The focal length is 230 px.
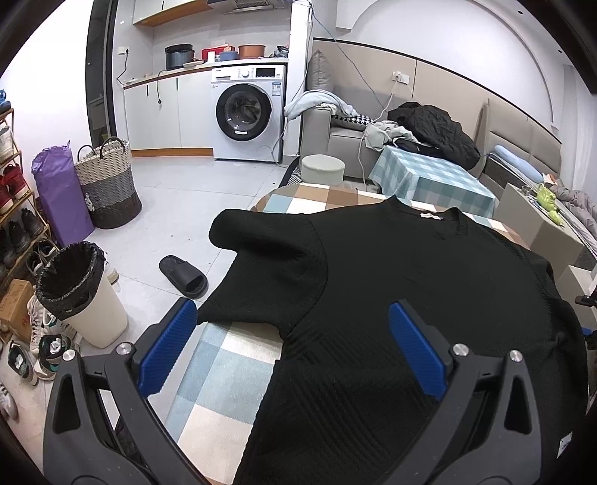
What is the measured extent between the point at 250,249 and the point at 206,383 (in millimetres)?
213

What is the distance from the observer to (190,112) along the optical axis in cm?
198.4

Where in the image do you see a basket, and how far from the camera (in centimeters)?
(108, 187), 107.3 centimeters

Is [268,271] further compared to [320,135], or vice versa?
[320,135]

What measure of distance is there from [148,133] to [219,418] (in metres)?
2.92

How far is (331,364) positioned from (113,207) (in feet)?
5.01

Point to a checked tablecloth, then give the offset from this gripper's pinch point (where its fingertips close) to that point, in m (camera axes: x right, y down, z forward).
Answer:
(224, 358), offset (-0.073, 0.104, 0.097)

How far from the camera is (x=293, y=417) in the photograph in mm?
149

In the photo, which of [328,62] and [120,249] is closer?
[120,249]

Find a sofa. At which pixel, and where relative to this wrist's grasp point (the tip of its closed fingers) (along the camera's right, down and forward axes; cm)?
(346, 144), offset (43.9, -74.1, 153.7)

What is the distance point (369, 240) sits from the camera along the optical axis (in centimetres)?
40.1

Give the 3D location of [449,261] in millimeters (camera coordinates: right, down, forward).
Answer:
(304, 50, 363)

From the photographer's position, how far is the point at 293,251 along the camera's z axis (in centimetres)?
33.8

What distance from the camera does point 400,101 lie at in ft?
6.47

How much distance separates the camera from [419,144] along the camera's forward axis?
148.6cm

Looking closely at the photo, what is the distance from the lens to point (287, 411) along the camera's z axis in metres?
0.15

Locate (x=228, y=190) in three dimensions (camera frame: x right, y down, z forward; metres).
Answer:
(-0.461, -0.339, 1.681)

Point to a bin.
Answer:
(78, 291)

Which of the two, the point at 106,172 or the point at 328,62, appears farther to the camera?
the point at 328,62

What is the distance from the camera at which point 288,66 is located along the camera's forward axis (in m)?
1.49

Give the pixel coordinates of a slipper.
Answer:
(183, 276)

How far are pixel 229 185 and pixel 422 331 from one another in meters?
1.80
